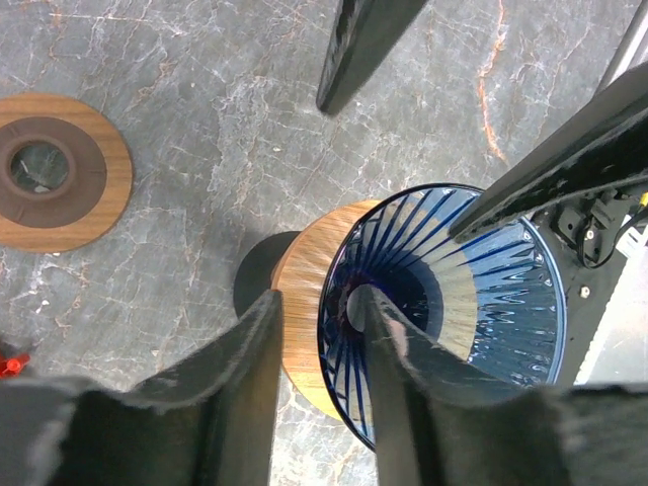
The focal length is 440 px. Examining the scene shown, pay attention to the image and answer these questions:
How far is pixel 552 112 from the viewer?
16.66 inches

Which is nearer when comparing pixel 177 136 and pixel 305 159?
pixel 177 136

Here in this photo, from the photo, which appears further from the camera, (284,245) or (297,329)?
(284,245)

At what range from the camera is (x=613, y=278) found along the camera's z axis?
0.429m

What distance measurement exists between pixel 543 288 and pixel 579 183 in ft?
0.275

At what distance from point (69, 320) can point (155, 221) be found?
0.083 m

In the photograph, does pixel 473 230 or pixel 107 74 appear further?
pixel 107 74

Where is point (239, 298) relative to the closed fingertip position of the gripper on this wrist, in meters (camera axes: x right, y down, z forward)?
(-0.060, 0.021, 0.166)

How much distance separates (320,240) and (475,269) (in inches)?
2.65

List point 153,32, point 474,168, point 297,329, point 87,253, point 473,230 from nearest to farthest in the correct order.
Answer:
point 473,230 < point 297,329 < point 87,253 < point 153,32 < point 474,168

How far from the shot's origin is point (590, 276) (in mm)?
419

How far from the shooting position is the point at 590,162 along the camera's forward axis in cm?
8.9

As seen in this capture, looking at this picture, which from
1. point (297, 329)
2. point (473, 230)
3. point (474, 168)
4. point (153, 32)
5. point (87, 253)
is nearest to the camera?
point (473, 230)

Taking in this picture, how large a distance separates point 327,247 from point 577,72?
1.308ft

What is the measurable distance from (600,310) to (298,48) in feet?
1.222

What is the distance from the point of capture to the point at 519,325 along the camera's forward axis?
178 mm

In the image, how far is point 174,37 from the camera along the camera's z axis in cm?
31.2

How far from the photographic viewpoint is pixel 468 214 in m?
0.126

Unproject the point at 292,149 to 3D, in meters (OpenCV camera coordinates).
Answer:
(-0.024, -0.072, 0.336)

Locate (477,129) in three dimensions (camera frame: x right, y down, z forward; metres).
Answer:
(0.138, -0.103, 0.393)

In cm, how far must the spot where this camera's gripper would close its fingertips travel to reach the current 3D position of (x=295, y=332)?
2.7

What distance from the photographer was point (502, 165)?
0.398 metres

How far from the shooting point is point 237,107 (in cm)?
32.4

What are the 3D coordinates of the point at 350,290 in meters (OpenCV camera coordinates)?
(0.013, 0.022, 0.208)

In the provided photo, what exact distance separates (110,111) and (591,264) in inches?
17.04

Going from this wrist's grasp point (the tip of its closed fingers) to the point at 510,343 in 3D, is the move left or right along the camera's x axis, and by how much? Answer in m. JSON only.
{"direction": "right", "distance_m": 0.078}

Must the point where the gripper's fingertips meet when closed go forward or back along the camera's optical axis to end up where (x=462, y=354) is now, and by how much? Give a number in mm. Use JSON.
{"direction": "forward", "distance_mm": 46}
